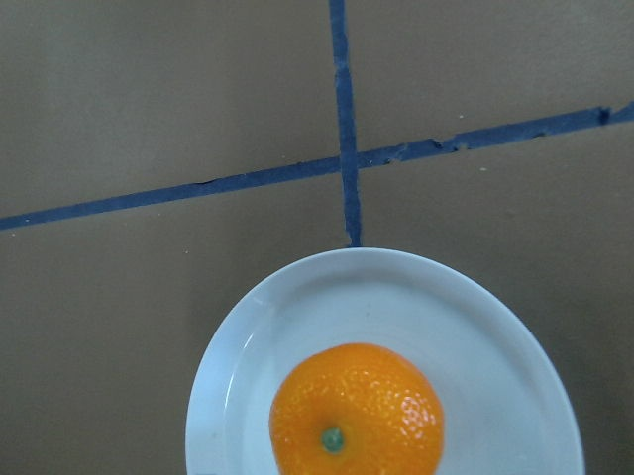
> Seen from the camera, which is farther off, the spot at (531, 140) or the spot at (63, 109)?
It would be the spot at (63, 109).
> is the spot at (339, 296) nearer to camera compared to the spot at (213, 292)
yep
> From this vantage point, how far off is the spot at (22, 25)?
It's 39.5 cm away.
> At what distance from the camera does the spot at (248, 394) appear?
The depth is 25.4 cm.
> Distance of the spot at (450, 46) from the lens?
I'd estimate 25.3 cm.
